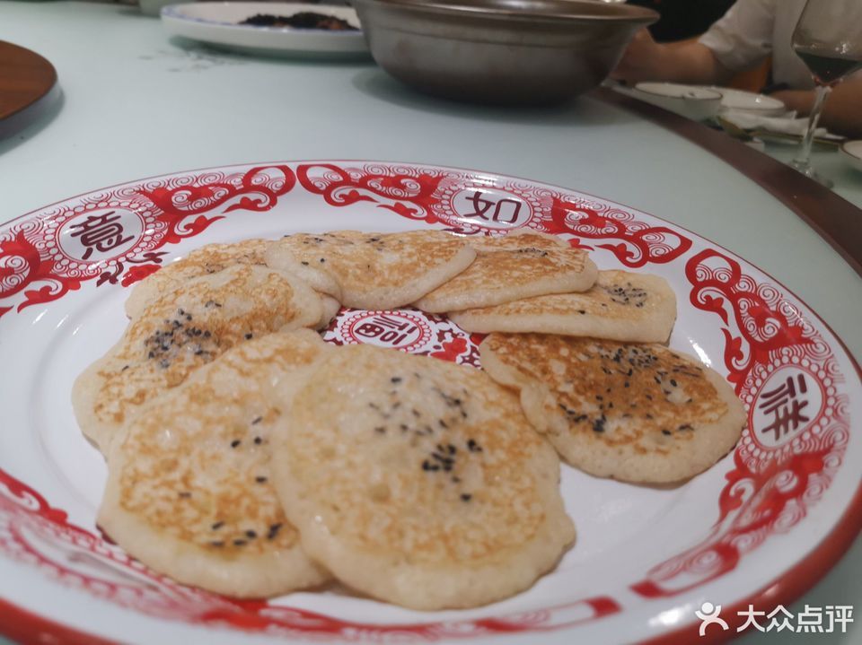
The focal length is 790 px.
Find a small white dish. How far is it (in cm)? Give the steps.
Location: (681, 99)
Opposite edges: (634, 90), (720, 106)
Size in pixels = sqrt((720 - 634)^2 + (106 - 90)^2) = 87 px
True size: about 10.5 cm
Distance from the camera = focal length * true size / size in pixels = 790 * 10.5 / 87 = 95.3 cm
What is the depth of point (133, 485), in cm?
36.4
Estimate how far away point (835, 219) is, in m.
0.616
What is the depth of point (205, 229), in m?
0.582
